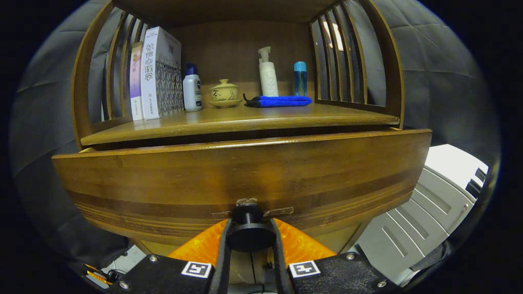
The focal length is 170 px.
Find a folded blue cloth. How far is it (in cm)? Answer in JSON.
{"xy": [278, 101], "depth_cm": 34.2}
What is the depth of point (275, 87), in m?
0.409
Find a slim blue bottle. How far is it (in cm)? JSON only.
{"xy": [300, 78], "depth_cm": 40.1}
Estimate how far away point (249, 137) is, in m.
0.193
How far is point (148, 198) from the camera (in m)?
0.133
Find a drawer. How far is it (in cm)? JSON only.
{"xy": [246, 174], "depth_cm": 13.0}
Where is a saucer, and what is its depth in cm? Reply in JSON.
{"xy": [225, 104], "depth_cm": 38.4}
